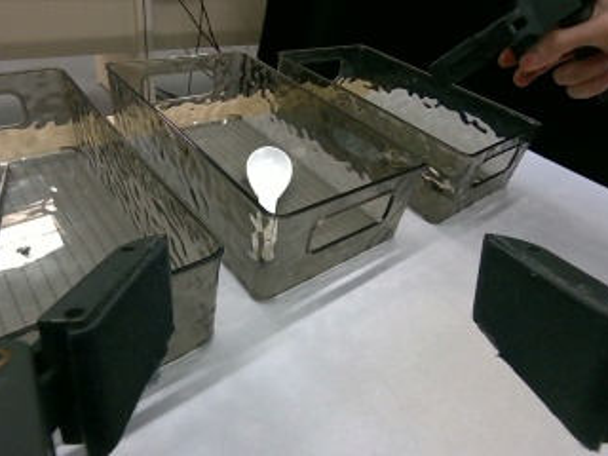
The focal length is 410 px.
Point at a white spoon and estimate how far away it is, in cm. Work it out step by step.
Position in the image: (268, 175)
Endpoints: (247, 179), (289, 179)
Span in the image = 289 − 247 = 42 px
Actual span ≈ 3.8 cm
Depth = focal length × actual span / span in the image = 410 × 3.8 / 42 = 37.1 cm
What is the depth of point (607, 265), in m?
0.383
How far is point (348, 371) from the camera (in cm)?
25.3
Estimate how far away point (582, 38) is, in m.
0.304
